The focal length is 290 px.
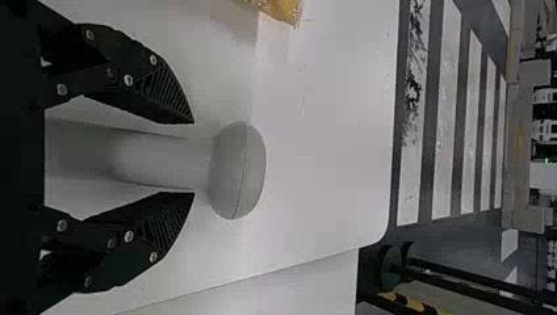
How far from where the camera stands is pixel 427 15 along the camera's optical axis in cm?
249.1

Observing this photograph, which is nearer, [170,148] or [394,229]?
[170,148]

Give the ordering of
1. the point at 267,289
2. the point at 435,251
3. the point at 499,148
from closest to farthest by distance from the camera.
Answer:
the point at 267,289, the point at 435,251, the point at 499,148

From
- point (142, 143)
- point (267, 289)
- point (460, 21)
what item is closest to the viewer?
point (142, 143)

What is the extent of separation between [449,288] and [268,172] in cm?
195.7

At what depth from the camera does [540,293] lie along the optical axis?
5.880ft

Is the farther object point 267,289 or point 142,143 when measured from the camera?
point 267,289

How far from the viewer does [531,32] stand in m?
5.936

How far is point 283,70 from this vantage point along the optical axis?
0.963ft

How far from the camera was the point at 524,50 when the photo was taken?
5297 millimetres

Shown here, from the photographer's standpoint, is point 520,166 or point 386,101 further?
point 520,166

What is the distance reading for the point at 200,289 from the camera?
0.237 meters

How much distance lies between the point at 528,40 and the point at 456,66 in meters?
4.322

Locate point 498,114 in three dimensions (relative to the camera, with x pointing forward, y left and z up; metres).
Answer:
(4.664, -3.555, 0.685)

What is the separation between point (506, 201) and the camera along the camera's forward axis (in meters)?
5.152

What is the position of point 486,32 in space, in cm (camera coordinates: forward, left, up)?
(397.4, -286.3, 174.8)

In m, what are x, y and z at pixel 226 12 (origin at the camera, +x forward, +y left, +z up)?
(0.247, 0.049, 0.125)

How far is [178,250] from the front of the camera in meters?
0.223

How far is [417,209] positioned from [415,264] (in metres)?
0.450

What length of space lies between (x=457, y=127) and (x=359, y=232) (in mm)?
3351

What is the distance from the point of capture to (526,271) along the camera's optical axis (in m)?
7.779

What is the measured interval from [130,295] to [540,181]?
8812mm

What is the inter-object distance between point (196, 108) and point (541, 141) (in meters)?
9.284
